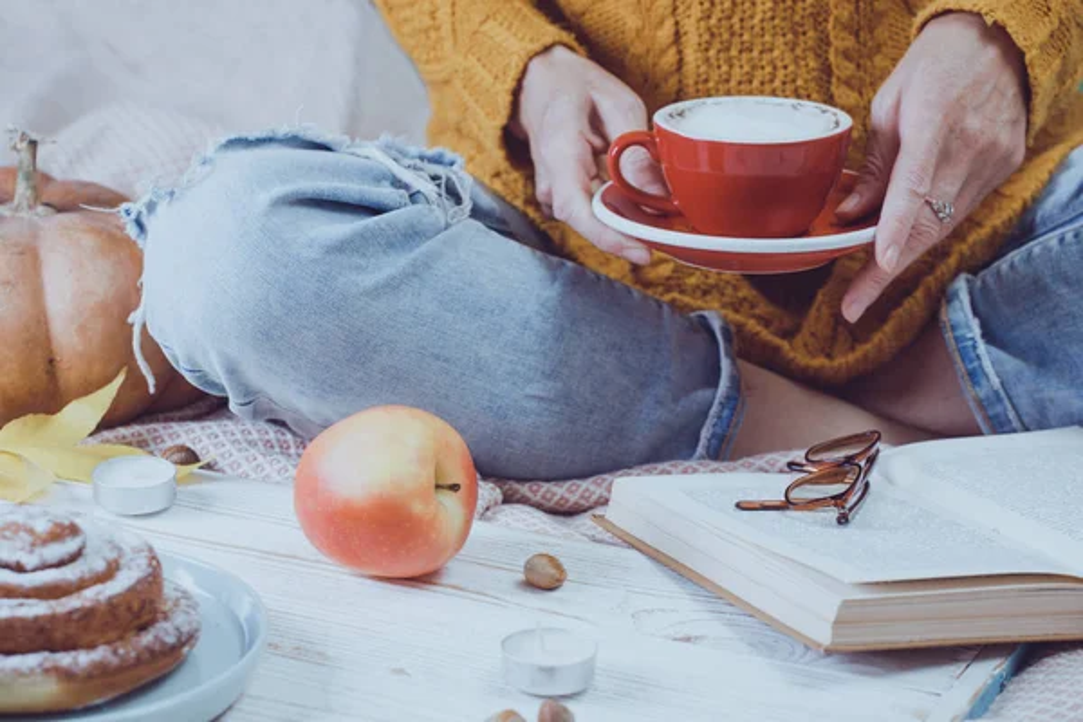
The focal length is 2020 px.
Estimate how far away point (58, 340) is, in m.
1.196
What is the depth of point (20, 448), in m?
1.049
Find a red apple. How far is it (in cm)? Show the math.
Pixel: (387, 491)
Endpoints: (295, 490), (477, 493)
Span in pixels = √((477 - 295)² + (493 - 490)²) = 182 px
Physical span ≈ 8.2 cm
Depth = focal length × physical span / span in pixels = 2020 × 8.2 / 182 = 91.0 cm
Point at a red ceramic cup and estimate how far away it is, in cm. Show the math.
Pixel: (742, 163)
Endpoints: (609, 166), (845, 157)
Span in pixels = √((845 - 609)² + (166 - 157)²) = 236 px
Physical span ≈ 11.8 cm
Depth = focal length × physical span / span in pixels = 2020 × 11.8 / 236 = 101.0 cm
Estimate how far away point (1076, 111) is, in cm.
125.9
